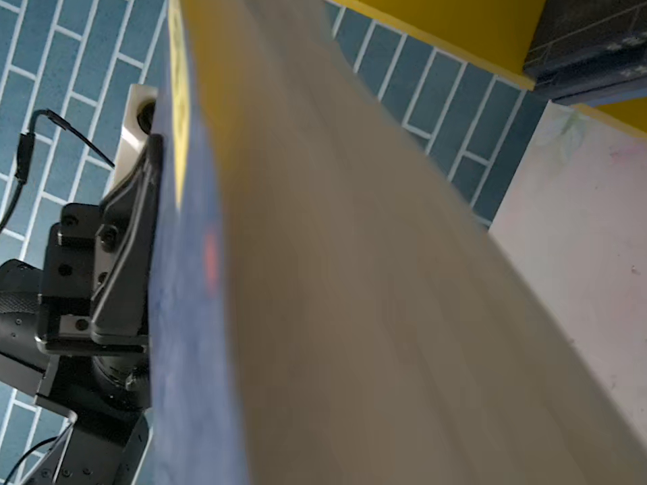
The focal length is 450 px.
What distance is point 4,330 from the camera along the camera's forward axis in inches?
9.19

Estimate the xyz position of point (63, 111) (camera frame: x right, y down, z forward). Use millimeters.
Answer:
(-331, -156, 543)

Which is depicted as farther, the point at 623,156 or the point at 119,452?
the point at 623,156

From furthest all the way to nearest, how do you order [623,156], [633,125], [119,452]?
[623,156]
[633,125]
[119,452]

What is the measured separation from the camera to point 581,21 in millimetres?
230

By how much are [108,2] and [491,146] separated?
19.87 inches

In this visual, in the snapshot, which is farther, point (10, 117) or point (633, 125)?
point (10, 117)

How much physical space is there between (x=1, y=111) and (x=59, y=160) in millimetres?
92

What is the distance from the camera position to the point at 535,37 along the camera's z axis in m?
0.260

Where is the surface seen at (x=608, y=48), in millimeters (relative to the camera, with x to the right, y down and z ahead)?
(107, -69, 213)

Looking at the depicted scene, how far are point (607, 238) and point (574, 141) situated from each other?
132 millimetres

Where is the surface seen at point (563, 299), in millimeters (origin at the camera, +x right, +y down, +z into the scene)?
(196, 48, 432)

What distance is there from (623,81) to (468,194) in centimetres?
42.9

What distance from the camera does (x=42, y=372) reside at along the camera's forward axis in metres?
0.240

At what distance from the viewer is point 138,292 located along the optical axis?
16.7cm

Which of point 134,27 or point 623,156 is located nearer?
point 623,156

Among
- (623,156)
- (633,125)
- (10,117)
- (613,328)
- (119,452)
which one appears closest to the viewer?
(119,452)

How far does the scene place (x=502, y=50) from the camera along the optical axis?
10.26 inches

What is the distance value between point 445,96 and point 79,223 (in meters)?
0.530

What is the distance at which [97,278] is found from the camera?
0.177 meters

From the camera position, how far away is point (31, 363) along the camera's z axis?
240mm

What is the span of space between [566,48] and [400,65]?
402 millimetres

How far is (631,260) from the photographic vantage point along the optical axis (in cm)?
39.0
